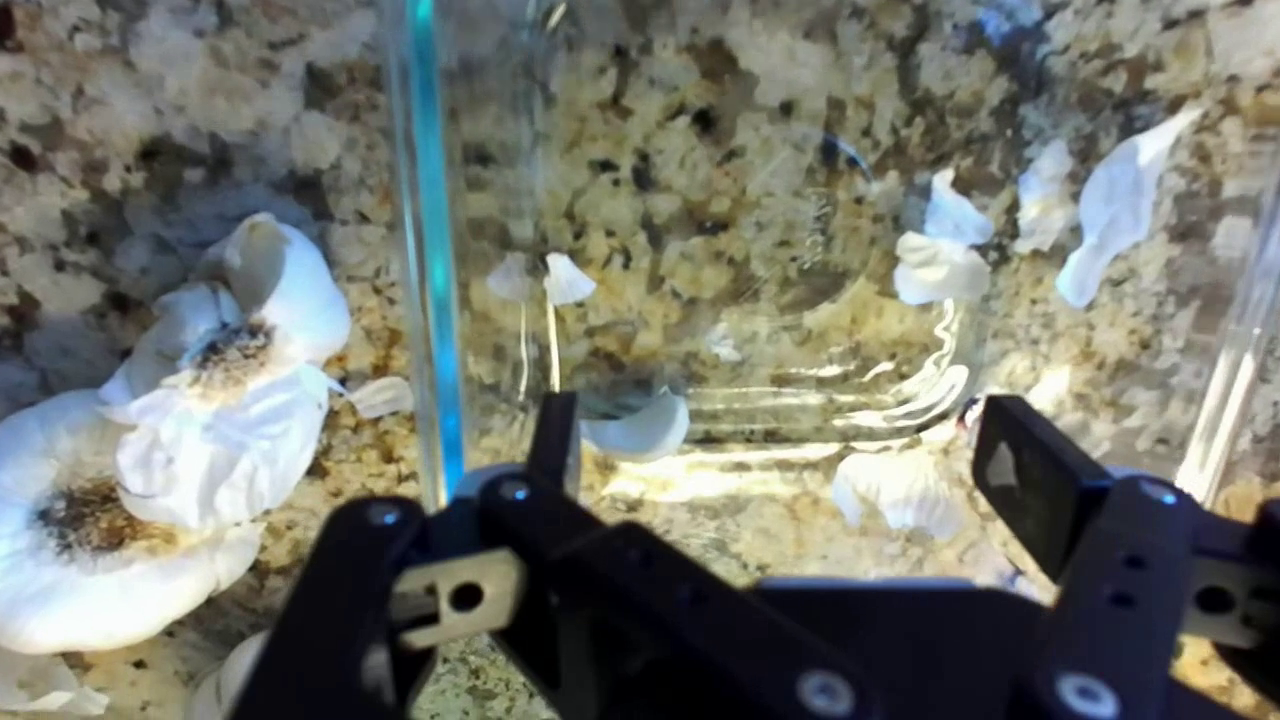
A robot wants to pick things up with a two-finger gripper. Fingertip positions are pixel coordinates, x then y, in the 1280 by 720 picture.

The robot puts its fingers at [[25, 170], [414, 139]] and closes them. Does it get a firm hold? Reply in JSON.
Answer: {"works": false, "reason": "misses"}

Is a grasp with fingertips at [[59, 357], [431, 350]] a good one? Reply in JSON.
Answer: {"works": true}

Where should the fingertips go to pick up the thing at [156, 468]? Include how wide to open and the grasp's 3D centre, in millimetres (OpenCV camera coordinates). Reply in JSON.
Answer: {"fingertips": [[98, 359], [394, 343]], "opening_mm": 68, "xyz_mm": [-94, -2, 175]}

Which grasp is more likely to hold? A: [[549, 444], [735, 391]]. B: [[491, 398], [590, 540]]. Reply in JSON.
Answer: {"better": "A", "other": "misses"}

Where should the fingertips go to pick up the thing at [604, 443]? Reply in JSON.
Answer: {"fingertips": [[616, 368], [672, 468]]}

